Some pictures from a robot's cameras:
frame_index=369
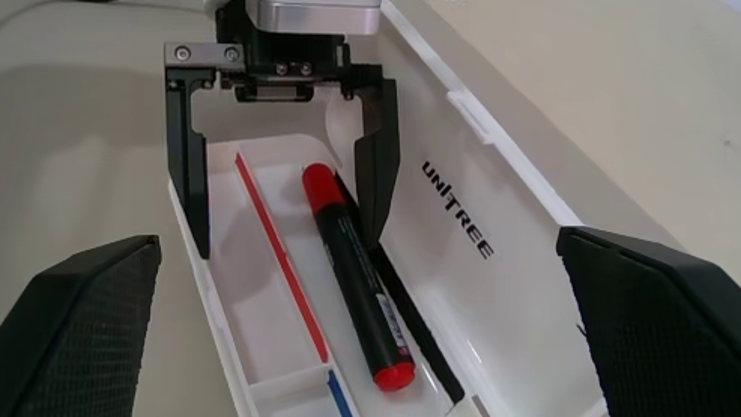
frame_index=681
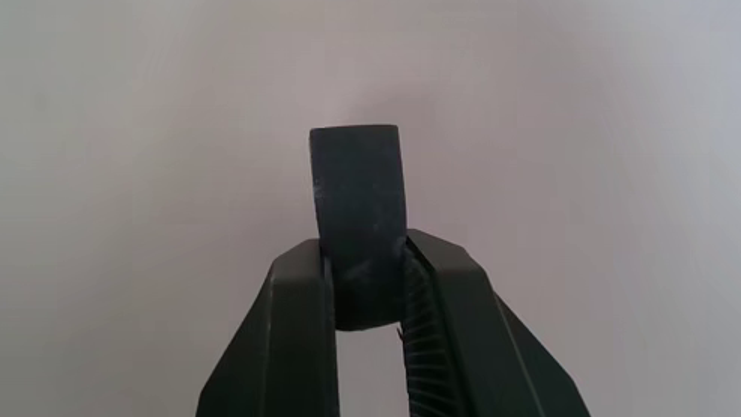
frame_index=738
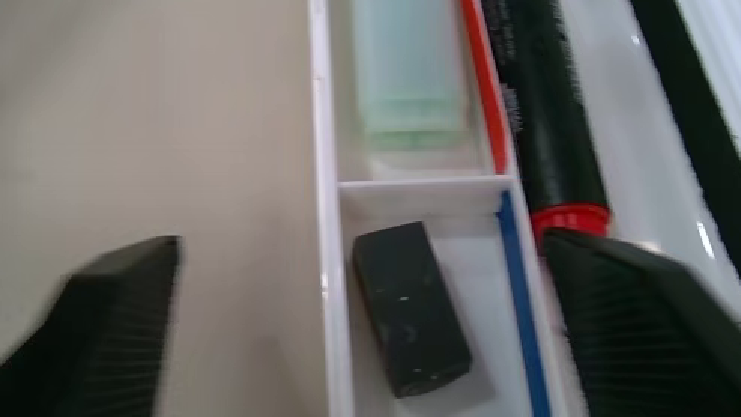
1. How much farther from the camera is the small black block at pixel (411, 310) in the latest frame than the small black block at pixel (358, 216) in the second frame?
0.027 m.
